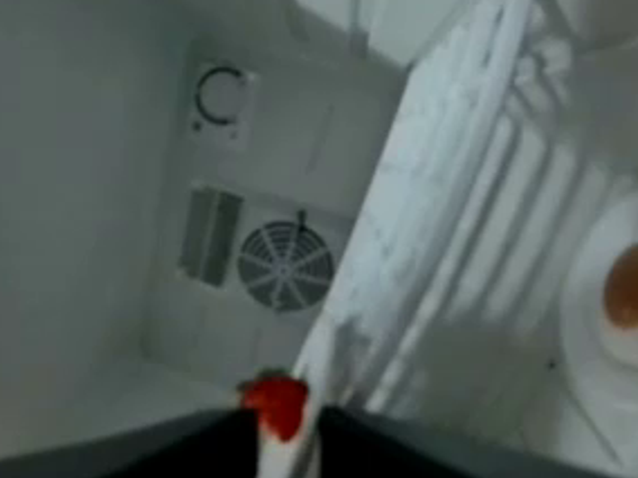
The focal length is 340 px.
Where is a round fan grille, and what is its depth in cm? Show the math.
Position in the image: (284, 261)
Edge pixels: (286, 221), (286, 310)
Apparent span = 310 - 221 = 89 px
Actual span: about 7.8 cm
Distance = focal length * actual span / apparent span = 340 * 7.8 / 89 = 29.8 cm
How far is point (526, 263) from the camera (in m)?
0.24
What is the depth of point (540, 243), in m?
0.23
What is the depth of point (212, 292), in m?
0.31
